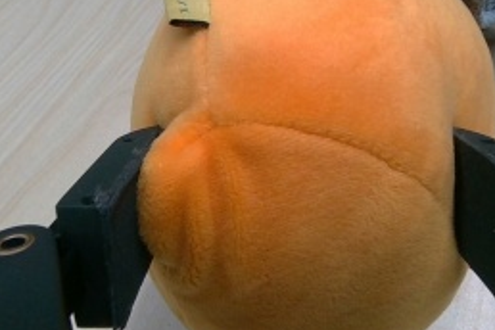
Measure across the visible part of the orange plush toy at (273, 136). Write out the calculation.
Real size ≈ 5.7 cm
Edge pixels: (162, 136), (451, 136)
Apparent size = 451 − 162 = 289 px
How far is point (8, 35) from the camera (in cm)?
29.6
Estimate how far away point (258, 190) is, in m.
0.07
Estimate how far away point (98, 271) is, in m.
0.07
